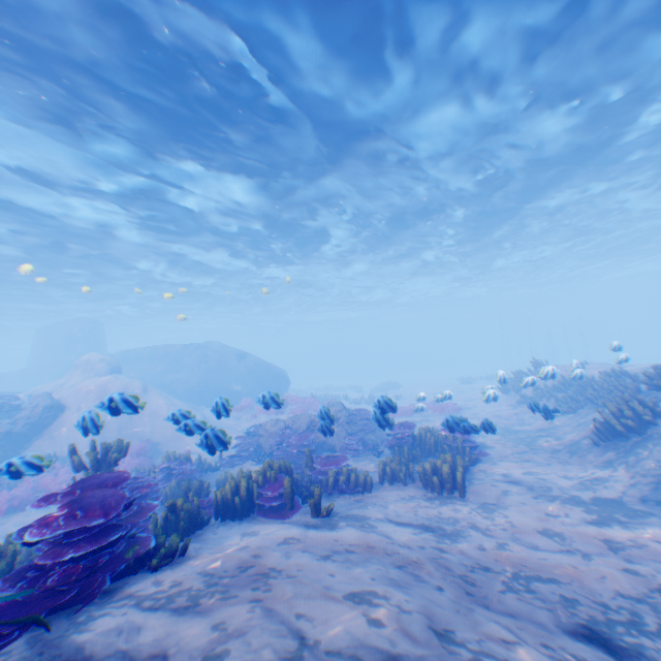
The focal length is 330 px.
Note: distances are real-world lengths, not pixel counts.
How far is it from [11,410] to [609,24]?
27932 millimetres

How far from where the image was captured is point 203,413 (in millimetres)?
18391

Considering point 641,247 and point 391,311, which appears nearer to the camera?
point 641,247

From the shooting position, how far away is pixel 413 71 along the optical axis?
10.9 meters

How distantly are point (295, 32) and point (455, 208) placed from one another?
15.3 m

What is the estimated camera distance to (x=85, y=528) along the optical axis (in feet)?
12.6

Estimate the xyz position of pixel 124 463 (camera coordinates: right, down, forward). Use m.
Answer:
(-8.12, 5.23, 13.02)

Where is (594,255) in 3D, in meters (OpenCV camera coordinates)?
(29.82, -8.46, 37.34)

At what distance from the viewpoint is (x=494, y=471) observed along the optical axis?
30.4ft

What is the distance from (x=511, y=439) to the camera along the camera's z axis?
12.3 metres

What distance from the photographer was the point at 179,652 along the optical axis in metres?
2.46

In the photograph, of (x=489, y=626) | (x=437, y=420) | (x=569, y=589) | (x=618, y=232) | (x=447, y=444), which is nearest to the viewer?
(x=489, y=626)

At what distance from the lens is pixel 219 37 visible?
9180mm

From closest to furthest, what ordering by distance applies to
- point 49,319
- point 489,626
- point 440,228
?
point 489,626 < point 440,228 < point 49,319

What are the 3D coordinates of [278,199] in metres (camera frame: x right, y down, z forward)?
(-2.88, -7.21, 18.23)

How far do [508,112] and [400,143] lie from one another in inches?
169

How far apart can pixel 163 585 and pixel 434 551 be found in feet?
12.3

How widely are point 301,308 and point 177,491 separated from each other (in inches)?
1728

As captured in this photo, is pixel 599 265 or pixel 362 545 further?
pixel 599 265

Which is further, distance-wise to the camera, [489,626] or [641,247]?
[641,247]

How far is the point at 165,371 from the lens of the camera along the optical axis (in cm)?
2792

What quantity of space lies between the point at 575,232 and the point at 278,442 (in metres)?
31.3

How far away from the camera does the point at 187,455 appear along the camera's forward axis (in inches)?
426
